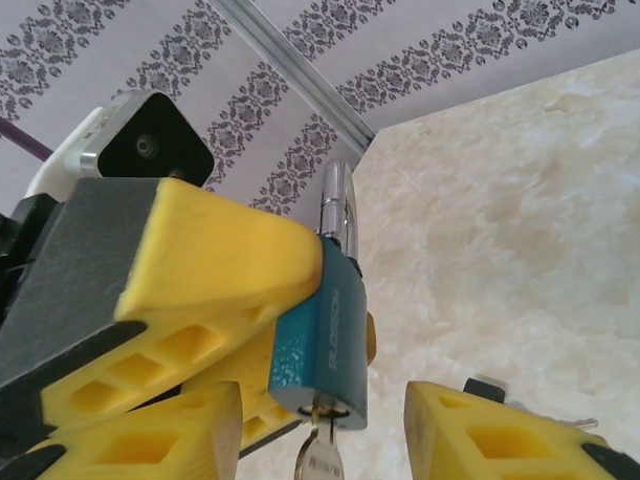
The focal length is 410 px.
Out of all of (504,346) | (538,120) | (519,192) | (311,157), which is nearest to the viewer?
(504,346)

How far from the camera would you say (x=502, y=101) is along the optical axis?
539 millimetres

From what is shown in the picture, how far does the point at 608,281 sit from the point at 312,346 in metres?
0.307

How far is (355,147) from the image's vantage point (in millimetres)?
839

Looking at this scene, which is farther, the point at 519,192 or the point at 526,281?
the point at 519,192

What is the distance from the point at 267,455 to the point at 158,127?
419mm

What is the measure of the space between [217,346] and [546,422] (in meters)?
0.063

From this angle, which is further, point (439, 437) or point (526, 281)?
point (526, 281)

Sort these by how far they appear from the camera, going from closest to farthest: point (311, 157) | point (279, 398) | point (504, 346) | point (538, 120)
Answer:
point (279, 398), point (504, 346), point (538, 120), point (311, 157)

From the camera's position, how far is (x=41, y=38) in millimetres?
572

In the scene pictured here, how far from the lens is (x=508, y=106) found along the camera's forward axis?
52.1cm

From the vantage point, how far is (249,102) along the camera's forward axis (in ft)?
2.397

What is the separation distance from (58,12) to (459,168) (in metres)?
0.595

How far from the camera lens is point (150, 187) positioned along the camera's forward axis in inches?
3.56

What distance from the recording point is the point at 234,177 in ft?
2.364

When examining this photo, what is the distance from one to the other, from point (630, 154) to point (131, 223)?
0.410 metres

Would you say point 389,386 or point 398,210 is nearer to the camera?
point 389,386

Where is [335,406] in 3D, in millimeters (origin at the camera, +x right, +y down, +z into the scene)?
(3, 35, 85)

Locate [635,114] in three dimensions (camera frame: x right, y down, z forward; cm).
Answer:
(28.7, -11.4, 37.2)

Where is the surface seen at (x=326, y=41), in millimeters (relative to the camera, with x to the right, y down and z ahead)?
(10, -328, 682)

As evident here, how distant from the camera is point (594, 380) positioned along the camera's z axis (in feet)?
0.879

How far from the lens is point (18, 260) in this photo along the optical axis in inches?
4.16
